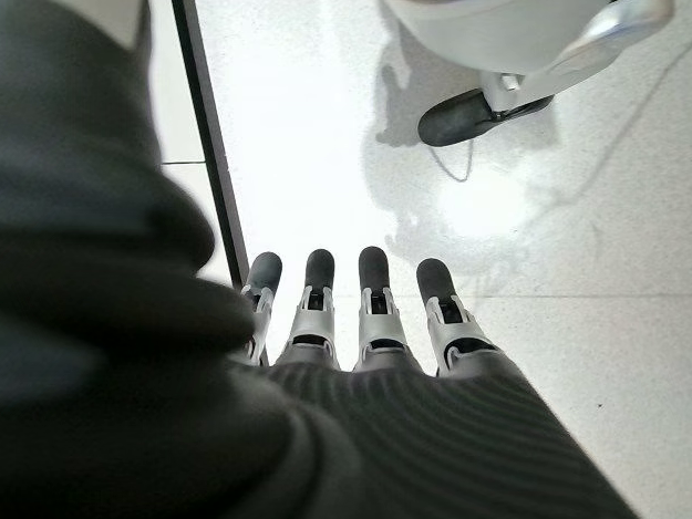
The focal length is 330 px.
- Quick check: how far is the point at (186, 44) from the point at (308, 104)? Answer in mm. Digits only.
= 225
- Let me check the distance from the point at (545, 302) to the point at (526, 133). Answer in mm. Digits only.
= 268
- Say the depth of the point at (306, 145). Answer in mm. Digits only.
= 599
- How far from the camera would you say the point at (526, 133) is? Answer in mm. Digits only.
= 512
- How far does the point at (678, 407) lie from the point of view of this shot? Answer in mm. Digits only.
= 551
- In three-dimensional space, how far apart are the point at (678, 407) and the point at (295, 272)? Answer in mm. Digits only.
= 675
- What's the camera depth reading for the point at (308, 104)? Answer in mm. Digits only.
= 581
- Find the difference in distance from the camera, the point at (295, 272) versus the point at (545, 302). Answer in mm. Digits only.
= 103
